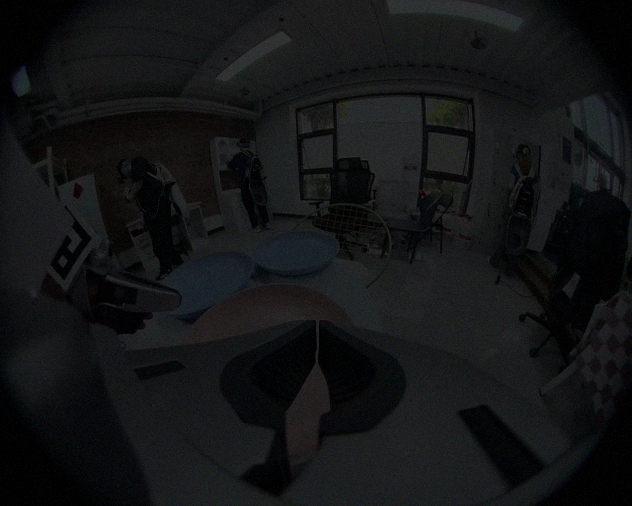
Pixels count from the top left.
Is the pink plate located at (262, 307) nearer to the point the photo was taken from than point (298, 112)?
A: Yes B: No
A
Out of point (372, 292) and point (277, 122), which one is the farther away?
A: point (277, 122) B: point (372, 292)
A
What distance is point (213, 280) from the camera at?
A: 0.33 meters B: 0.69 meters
A
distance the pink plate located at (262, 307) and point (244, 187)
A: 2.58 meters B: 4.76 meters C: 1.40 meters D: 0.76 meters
A
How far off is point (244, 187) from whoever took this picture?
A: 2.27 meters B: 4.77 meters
A
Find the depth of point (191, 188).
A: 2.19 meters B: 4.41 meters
A
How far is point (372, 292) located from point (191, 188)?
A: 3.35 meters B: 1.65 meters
A
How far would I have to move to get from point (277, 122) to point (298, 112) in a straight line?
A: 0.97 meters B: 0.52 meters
B
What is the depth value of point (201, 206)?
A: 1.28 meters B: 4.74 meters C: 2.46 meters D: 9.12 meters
C
